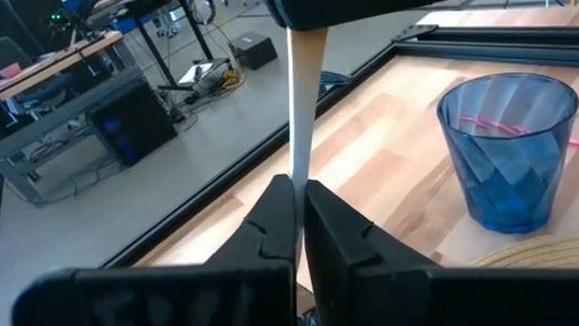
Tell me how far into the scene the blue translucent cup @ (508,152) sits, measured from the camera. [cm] 24.8 centimetres
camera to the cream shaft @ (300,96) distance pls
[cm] 9.4 centimetres
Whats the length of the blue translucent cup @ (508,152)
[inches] 5.2 inches
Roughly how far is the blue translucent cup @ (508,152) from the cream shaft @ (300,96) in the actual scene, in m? 0.224 metres
